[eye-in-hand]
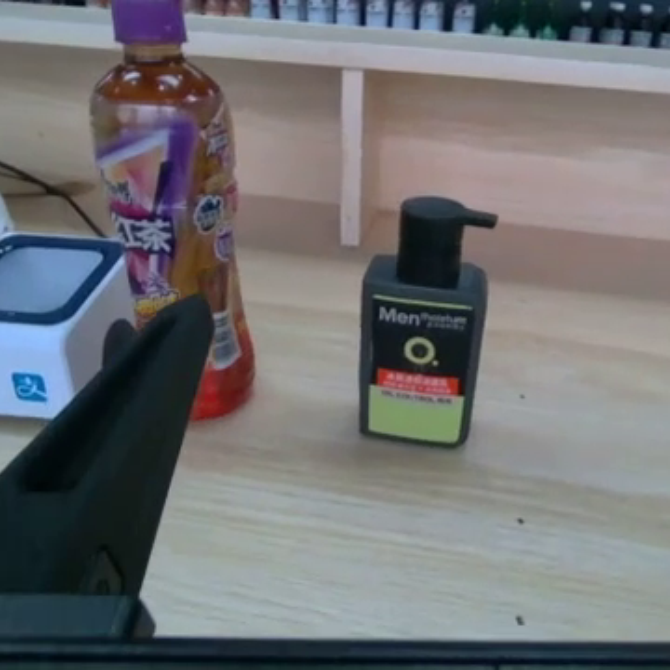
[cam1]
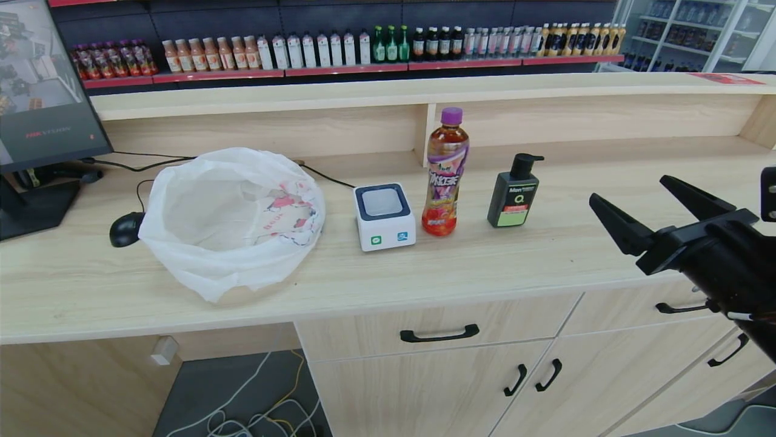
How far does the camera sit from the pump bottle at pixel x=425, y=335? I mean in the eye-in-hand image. ~31 cm
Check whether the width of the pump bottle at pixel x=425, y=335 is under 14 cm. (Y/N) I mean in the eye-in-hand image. Y
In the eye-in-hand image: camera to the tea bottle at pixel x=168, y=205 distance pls ~28 cm
